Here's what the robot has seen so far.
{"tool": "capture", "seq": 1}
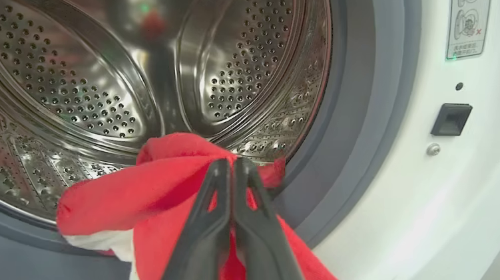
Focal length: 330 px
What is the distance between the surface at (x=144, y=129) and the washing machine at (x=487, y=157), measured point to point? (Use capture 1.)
Around 48.1 cm
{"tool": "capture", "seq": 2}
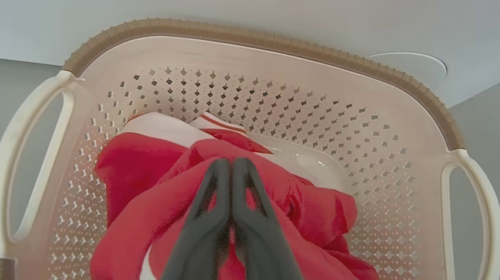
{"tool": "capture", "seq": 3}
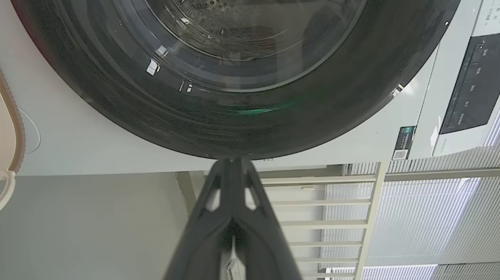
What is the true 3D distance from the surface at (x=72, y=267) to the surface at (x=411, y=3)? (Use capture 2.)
Around 29.5 cm
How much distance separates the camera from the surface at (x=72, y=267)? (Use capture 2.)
Around 22.2 cm
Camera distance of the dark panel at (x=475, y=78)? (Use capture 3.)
Around 44.2 cm
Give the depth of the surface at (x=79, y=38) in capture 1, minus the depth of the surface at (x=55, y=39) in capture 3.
10.2 cm
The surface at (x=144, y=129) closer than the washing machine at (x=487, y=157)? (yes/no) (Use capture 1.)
No
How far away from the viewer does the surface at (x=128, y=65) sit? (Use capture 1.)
Around 49.9 cm
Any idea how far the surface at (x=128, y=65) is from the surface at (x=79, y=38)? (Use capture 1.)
Around 7.8 cm
